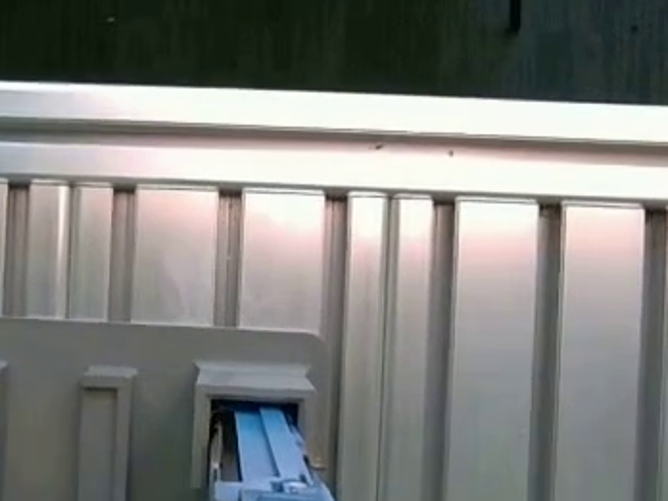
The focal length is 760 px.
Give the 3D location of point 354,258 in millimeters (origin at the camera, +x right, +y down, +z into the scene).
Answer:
(7, 3, 287)

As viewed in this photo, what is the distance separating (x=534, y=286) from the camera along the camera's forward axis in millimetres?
296

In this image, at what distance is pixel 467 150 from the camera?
0.968 ft

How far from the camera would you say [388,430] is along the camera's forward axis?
0.287 m

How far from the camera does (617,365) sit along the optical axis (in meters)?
0.299

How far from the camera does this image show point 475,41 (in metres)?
1.150

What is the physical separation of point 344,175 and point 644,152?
4.44 inches

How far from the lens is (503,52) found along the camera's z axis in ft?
3.794

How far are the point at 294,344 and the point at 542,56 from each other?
99.3cm

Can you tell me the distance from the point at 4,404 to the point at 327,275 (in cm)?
12.7

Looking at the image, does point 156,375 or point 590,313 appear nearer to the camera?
point 156,375

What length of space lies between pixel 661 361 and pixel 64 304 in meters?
0.224

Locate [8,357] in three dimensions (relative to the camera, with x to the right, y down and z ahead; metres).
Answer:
(-0.117, 0.039, 0.260)

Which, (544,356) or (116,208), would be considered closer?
(116,208)

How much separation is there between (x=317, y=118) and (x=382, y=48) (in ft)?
2.892

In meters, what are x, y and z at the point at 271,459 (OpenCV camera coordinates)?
(-0.015, 0.050, 0.181)

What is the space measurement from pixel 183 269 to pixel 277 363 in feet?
0.161

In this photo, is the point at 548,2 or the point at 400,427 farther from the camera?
the point at 548,2

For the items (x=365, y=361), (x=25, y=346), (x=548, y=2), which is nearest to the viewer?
(x=25, y=346)

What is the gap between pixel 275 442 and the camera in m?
0.194

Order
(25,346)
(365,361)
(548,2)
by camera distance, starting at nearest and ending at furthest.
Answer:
(25,346)
(365,361)
(548,2)

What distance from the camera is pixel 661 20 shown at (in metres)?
1.196

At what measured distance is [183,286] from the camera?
0.911 feet
